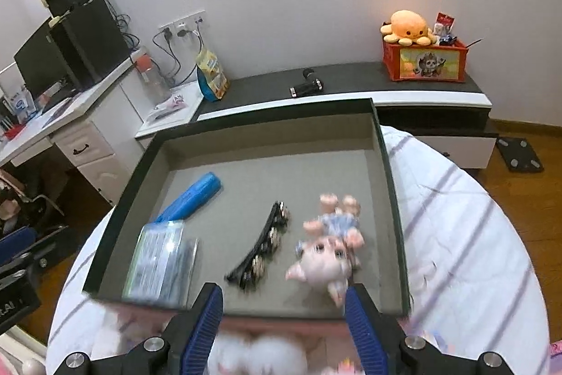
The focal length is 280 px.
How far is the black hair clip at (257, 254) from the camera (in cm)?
25.8
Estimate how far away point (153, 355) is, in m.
0.069
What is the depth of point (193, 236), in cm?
27.1
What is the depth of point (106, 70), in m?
0.912
